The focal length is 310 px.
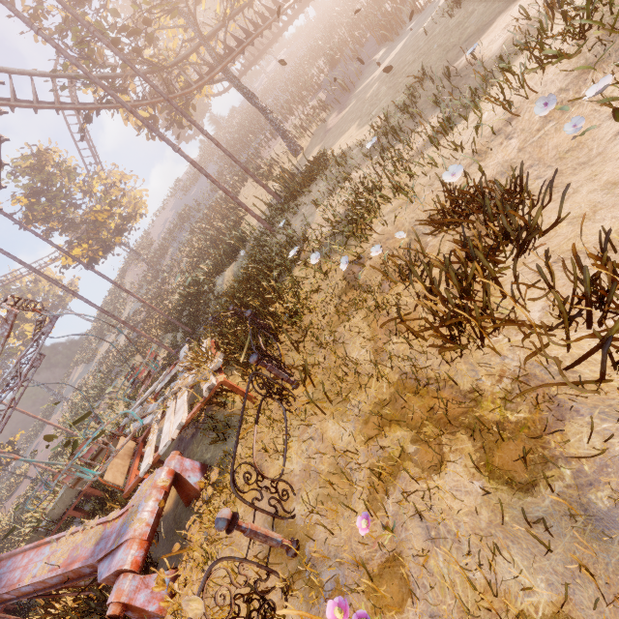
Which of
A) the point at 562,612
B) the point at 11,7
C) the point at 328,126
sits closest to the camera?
the point at 562,612

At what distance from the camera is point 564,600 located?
1.36 metres

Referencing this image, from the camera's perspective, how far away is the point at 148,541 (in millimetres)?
3752

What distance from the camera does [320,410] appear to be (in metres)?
3.31

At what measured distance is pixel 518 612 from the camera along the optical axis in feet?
4.31

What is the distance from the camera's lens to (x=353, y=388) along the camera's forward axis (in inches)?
124

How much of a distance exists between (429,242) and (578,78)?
2.16m

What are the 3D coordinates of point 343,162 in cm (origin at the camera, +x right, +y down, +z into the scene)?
(103, -440, 924)

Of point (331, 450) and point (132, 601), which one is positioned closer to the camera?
point (331, 450)

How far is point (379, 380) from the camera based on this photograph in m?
3.12

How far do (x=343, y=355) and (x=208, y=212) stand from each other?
113 feet

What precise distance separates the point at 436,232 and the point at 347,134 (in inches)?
354

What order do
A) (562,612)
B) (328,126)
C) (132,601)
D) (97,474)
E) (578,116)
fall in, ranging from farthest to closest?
(328,126) → (97,474) → (132,601) → (578,116) → (562,612)

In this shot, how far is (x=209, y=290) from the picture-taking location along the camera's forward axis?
14.8 metres

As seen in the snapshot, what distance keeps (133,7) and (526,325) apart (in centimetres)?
2130

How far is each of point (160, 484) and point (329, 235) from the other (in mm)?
5347

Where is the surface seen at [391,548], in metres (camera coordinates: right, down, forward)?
(0.54, 1.58, 2.05)

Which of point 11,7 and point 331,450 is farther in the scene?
point 11,7

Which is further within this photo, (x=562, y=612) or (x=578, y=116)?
(x=578, y=116)

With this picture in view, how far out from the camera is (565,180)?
3.14m

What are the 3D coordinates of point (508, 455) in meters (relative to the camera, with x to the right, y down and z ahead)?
(1.19, 0.87, 1.86)

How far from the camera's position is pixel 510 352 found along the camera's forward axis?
87.8 inches

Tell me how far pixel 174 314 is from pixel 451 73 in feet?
57.6
